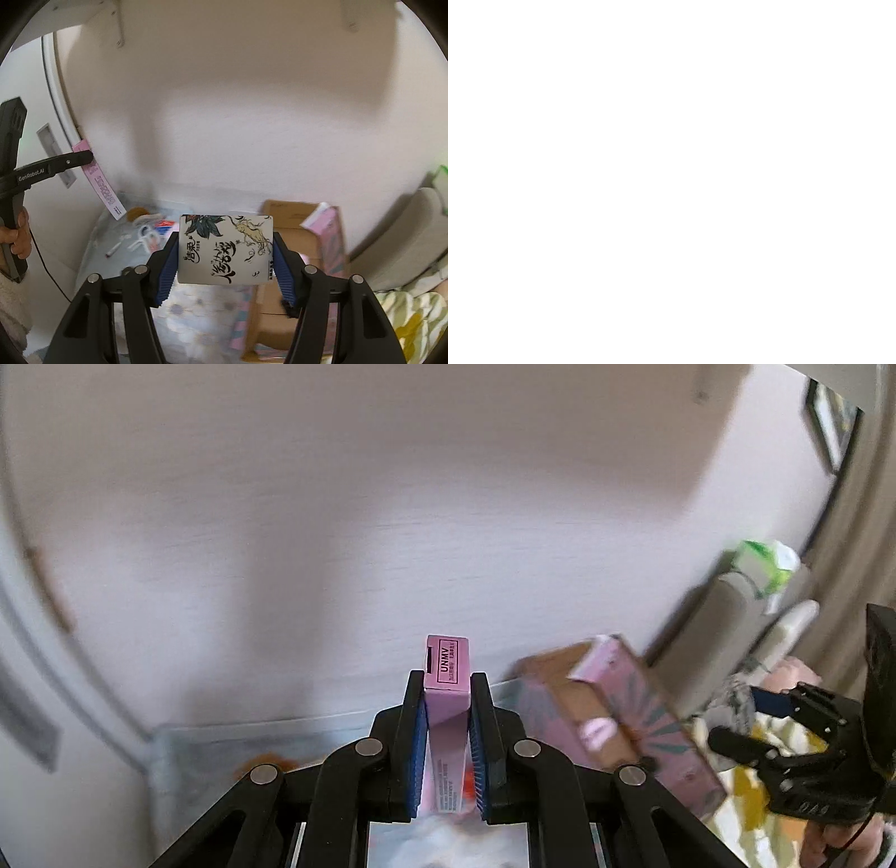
Distance from the bluish bedsheet @ 92,269 to the open cardboard box @ 270,299? A rough figure will do. Write numbers in words.
forty-seven centimetres
How far does the white tissue pack @ 225,249 lie from the point of view of this shot? A rough figure will do. Write numbers in words.
ten centimetres
Please report the distance between the lens and the open cardboard box @ 270,299. A rough figure will do. Write numbers in words.
twenty-nine centimetres
